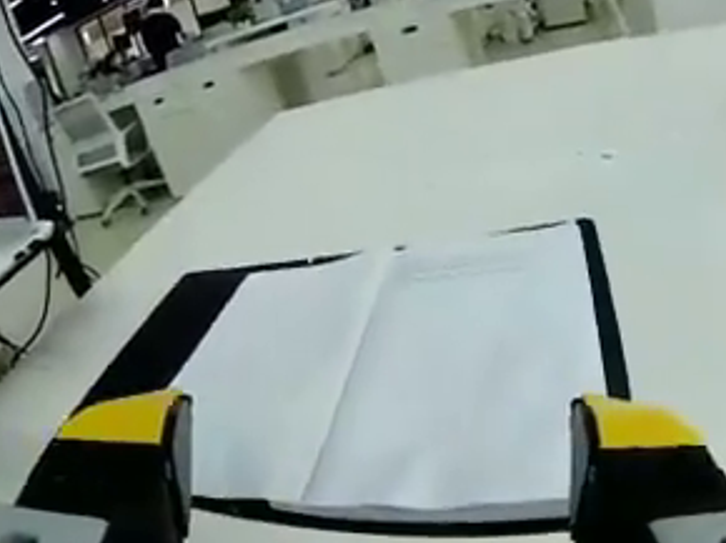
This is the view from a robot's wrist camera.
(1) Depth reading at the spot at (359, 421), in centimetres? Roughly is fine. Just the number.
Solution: 36
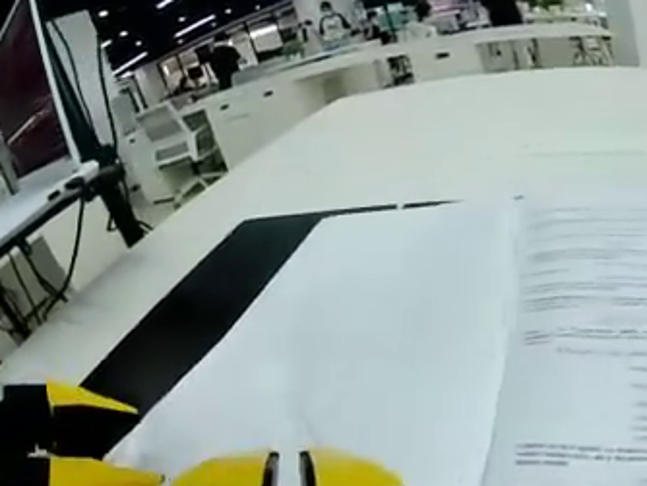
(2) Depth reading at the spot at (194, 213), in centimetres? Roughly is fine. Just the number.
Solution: 56
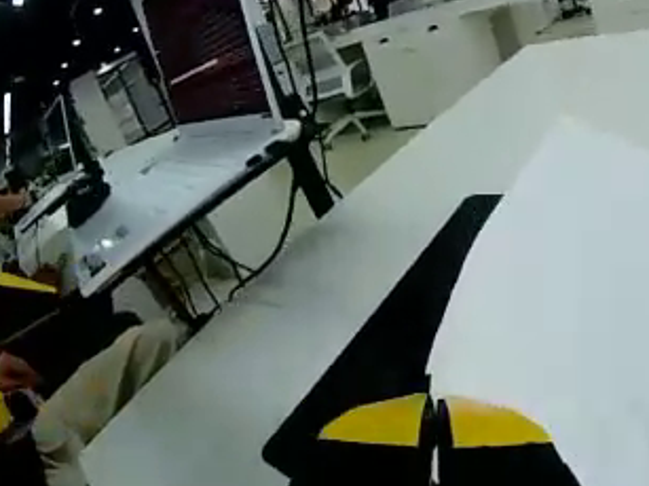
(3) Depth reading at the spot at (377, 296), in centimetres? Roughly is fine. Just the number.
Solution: 37
